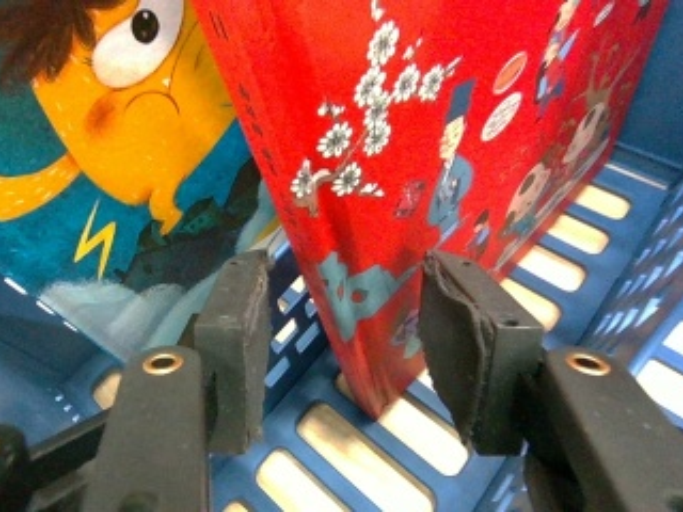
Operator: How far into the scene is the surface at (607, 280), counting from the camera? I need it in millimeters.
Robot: I'd say 209mm.
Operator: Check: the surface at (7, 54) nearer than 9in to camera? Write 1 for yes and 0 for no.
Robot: 1
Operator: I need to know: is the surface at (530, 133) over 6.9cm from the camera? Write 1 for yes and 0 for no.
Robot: 1
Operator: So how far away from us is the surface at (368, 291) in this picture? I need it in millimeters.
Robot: I'd say 101mm.
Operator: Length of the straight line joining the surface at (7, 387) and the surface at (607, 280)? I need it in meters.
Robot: They're about 0.233m apart.
